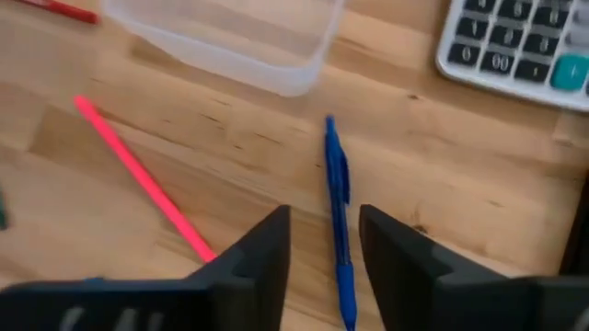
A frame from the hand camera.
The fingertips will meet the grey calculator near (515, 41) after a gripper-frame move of 0.131 meters right, 0.064 meters up and 0.115 meters forward.
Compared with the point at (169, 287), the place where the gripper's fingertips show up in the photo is higher.
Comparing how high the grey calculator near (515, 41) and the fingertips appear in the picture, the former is higher.
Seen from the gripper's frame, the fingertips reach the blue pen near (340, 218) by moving 0.015 meters right, 0.045 meters down and 0.075 meters forward.
